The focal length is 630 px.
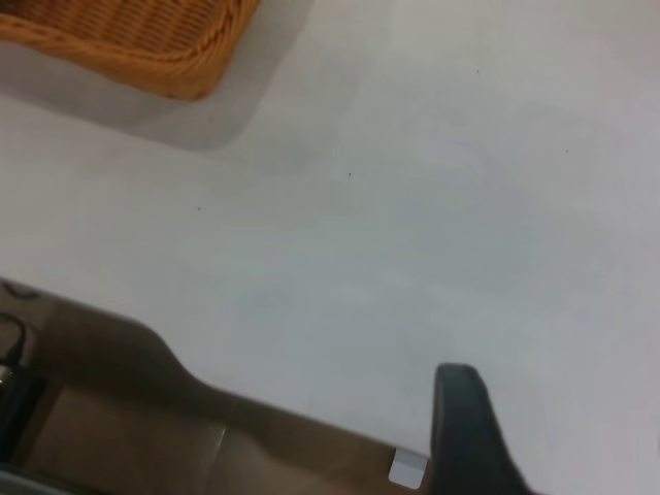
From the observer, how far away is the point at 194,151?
44.2 cm

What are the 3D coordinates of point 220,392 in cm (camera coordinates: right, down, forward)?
(-6.6, 8.9, 40.1)

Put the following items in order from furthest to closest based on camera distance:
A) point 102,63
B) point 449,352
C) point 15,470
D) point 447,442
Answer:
point 15,470 → point 449,352 → point 102,63 → point 447,442

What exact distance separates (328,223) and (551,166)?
166mm

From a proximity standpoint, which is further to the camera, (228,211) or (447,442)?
(228,211)

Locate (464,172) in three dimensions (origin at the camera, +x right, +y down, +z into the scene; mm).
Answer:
(100, -57, 448)

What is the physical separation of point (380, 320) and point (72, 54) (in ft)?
0.813

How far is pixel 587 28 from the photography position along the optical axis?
488mm

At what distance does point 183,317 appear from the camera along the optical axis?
16.05 inches

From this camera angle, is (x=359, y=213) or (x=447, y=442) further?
(x=359, y=213)

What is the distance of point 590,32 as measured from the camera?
0.487 meters

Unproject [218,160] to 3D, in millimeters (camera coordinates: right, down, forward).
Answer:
(-75, -65, 441)

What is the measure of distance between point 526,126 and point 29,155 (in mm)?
352

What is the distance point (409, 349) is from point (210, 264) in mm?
143

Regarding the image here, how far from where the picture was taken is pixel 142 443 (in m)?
1.210

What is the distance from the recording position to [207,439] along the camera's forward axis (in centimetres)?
121.5

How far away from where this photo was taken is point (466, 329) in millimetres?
415

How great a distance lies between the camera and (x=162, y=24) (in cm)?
46.0

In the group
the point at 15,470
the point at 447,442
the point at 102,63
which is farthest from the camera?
the point at 15,470

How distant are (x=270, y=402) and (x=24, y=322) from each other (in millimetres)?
1038

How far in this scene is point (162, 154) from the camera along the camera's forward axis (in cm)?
44.0

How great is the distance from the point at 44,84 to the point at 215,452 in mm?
910

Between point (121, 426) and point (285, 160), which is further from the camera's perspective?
point (121, 426)
